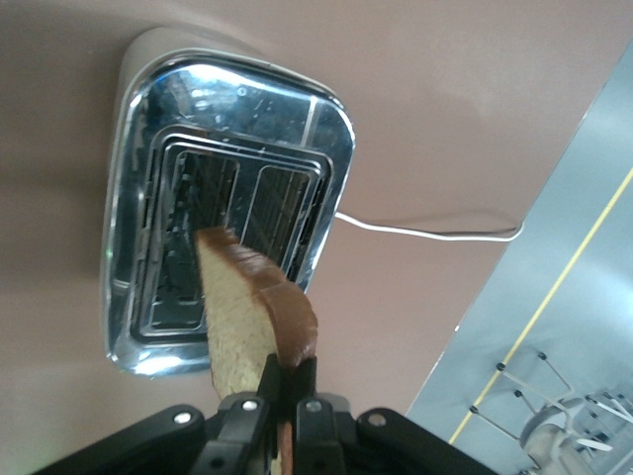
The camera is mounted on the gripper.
**Question:** I'm trying to tell which is farther from the camera, the point at x=594, y=85 or the point at x=270, y=76.
**Answer:** the point at x=594, y=85

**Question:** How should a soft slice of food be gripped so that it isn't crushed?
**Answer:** Gently, with light pressure.

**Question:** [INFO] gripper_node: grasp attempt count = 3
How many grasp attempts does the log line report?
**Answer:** 3 attempts

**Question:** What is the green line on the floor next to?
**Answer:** The line is yellow, not green; it runs by the metal legs.

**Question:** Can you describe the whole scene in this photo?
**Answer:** A black gripper holds a slice of bread over a shiny metal toaster on a plain brownish-pink surface. A white cord runs from the toaster over the edge of the surface. Beyond the edge is a grey-blue floor with a yellow line and the metal legs of a piece of furniture.

